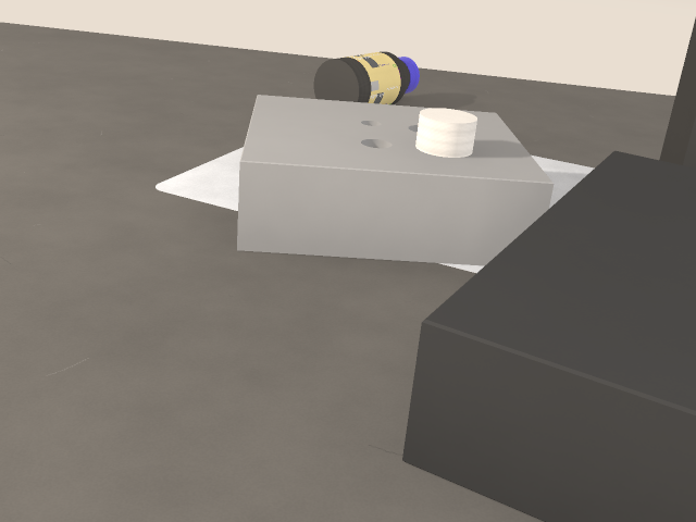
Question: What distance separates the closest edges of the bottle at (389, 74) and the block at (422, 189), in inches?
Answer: 5

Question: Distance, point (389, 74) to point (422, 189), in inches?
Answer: 11

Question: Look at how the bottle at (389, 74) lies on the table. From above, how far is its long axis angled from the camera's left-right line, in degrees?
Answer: 52

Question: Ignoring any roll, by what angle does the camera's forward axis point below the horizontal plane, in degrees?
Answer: 24

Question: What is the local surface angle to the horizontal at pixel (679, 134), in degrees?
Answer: 90

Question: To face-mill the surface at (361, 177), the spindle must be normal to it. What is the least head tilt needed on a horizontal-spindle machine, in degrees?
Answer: 0

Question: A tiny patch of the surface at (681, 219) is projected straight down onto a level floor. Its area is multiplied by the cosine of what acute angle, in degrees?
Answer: 0

